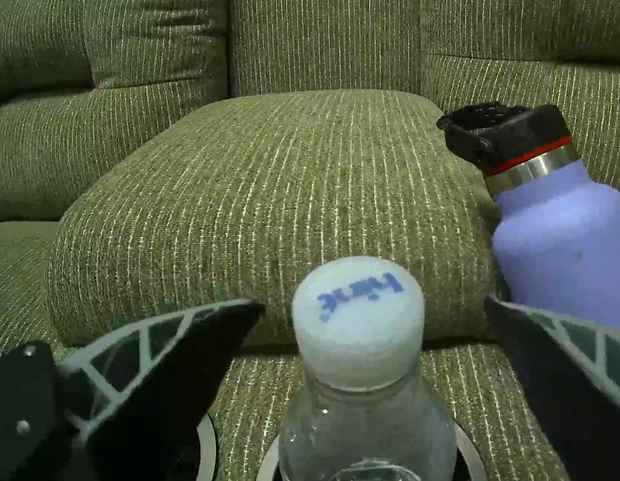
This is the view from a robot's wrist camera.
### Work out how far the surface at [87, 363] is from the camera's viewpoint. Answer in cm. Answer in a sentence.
Relative to the camera, the surface at [87, 363] sits at a depth of 7 cm.

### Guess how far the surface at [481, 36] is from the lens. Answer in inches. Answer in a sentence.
The surface at [481, 36] appears at a camera distance of 15 in.

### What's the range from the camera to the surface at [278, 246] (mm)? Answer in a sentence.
In this image, the depth of the surface at [278, 246] is roughly 207 mm.

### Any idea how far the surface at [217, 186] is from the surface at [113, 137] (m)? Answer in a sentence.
The straight-line distance between the surface at [217, 186] and the surface at [113, 137] is 0.33 m.

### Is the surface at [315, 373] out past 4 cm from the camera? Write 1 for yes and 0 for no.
1

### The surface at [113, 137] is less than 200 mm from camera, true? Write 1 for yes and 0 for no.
0

